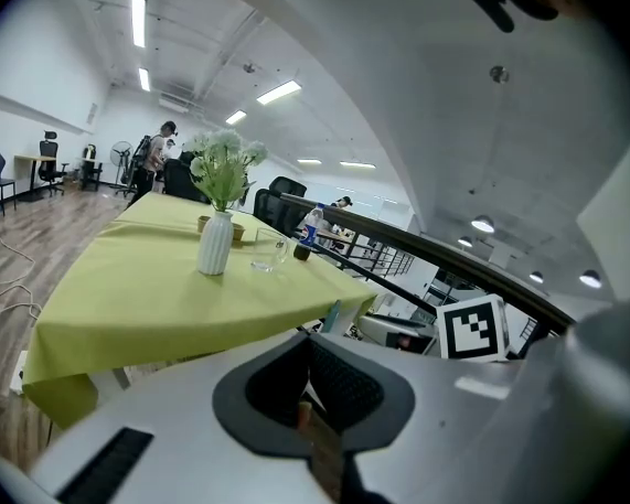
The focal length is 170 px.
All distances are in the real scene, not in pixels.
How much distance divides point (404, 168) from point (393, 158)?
0.929 ft

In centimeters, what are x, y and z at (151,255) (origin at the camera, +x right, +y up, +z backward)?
(-32.7, -0.7, -24.8)

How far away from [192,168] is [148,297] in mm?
279

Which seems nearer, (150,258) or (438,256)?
(150,258)

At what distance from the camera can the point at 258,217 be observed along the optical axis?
4.577 ft

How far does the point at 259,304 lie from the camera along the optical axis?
0.280 metres

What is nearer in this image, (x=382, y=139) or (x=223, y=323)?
(x=223, y=323)

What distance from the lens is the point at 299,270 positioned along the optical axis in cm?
53.4

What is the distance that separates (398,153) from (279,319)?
2.526 m

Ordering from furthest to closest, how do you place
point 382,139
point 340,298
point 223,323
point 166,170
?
1. point 382,139
2. point 166,170
3. point 340,298
4. point 223,323

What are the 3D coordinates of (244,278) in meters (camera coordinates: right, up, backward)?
(-0.154, -0.059, -0.343)

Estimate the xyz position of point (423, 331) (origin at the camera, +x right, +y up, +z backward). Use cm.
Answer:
(14.2, -10.2, -18.7)

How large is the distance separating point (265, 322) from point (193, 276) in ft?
0.526

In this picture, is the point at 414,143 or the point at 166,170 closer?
the point at 166,170

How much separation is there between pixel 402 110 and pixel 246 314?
7.727 feet

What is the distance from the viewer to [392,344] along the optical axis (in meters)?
0.201

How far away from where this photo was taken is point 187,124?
135.53 inches

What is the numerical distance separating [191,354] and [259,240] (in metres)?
0.281

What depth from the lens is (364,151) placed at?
4.320 m

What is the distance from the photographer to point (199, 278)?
0.266 metres

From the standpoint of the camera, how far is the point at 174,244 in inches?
13.08

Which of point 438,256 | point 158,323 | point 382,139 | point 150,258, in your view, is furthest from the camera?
point 382,139

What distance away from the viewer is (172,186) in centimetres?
100.5
